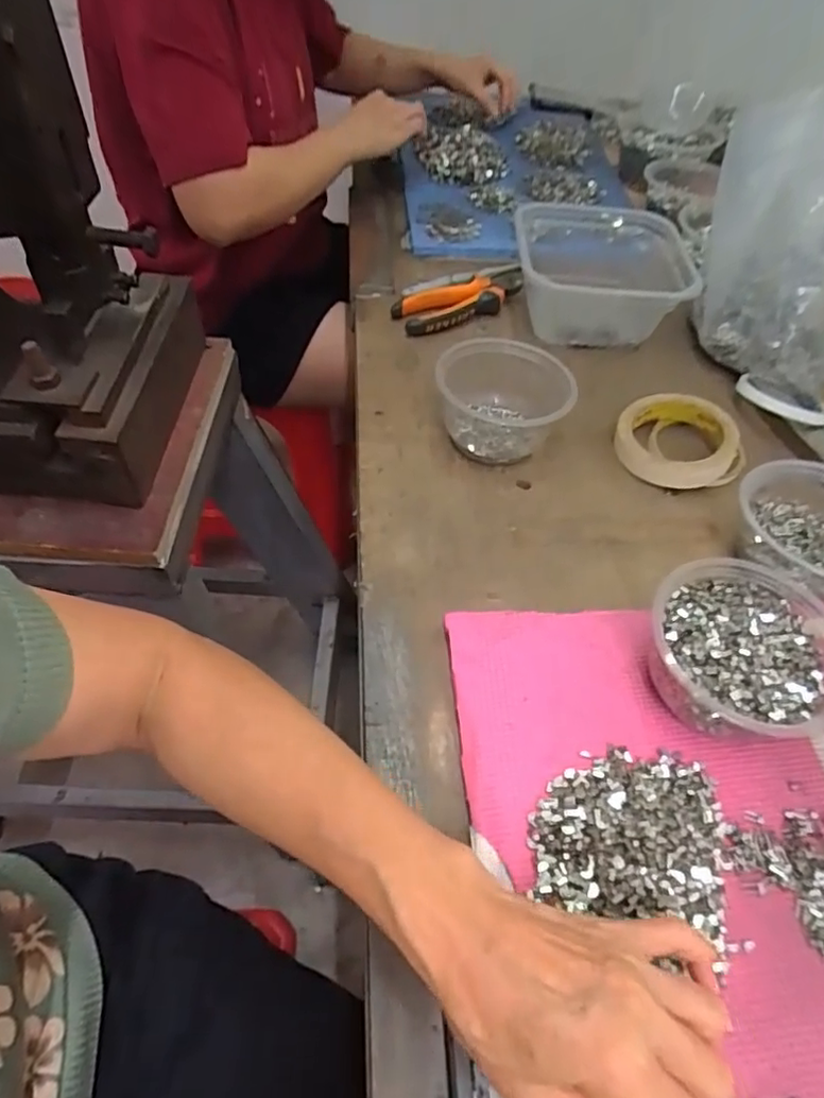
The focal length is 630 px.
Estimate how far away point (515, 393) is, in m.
0.52
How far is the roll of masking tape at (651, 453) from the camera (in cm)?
55.9
